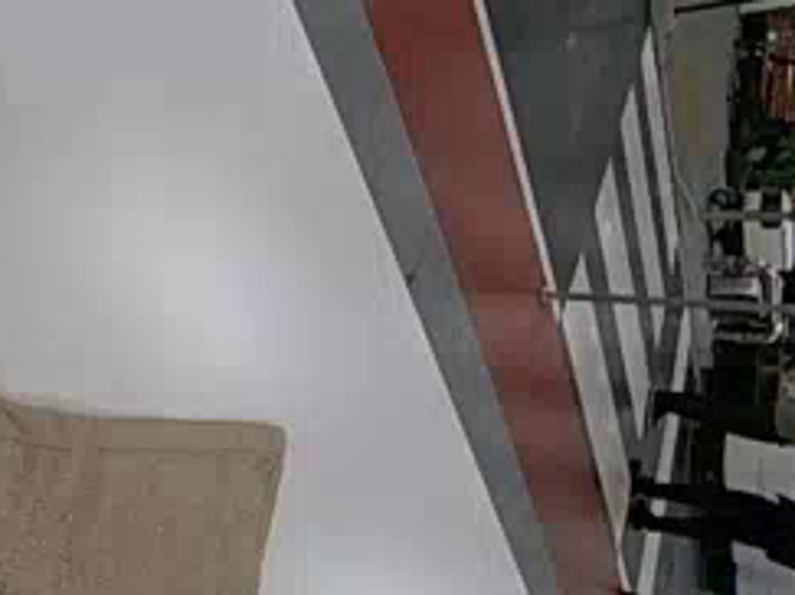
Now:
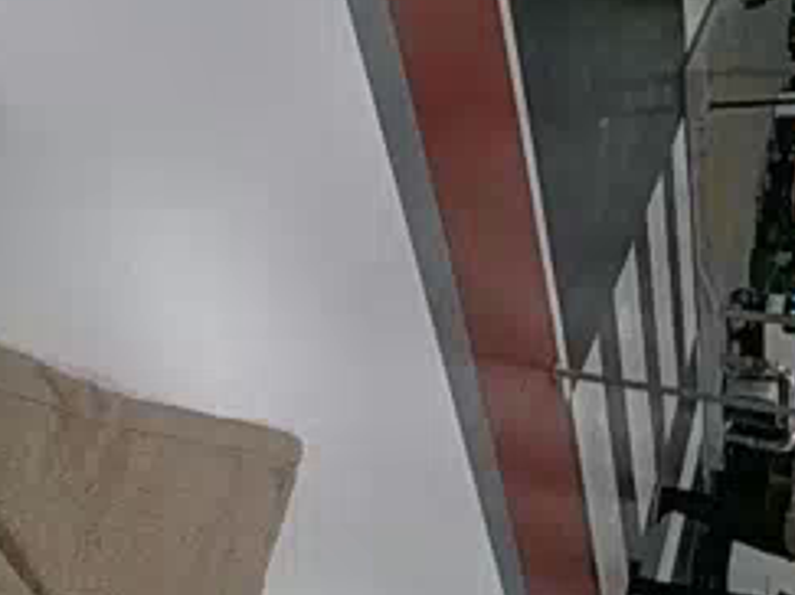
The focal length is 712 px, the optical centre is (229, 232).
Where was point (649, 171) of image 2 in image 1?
[620, 84]
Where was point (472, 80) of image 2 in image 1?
[435, 12]
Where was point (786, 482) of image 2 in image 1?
[773, 370]
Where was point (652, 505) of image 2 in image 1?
[648, 409]
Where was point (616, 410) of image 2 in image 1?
[606, 324]
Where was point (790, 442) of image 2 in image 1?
[774, 334]
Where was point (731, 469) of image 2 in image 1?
[720, 365]
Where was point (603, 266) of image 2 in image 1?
[582, 187]
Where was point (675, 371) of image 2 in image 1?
[660, 279]
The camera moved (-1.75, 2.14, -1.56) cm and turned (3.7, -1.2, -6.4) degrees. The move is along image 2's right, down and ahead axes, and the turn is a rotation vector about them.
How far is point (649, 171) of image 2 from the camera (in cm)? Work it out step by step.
Same point in image 1: (620, 84)
Lens distortion: small
Without the rotation = (620, 84) rotated by (-3.7, 1.2, 6.4) degrees = (647, 175)
Parallax in y = 175 − 171 = 4 px, too small to triangulate
Estimated depth ≈ 496.7 cm
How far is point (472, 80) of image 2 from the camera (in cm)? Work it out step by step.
Same point in image 1: (435, 12)
Lens distortion: small
Without the rotation = (435, 12) rotated by (-3.7, 1.2, 6.4) degrees = (468, 85)
Parallax in y = 85 − 80 = 5 px, too small to triangulate
Estimated depth ≈ 260.1 cm
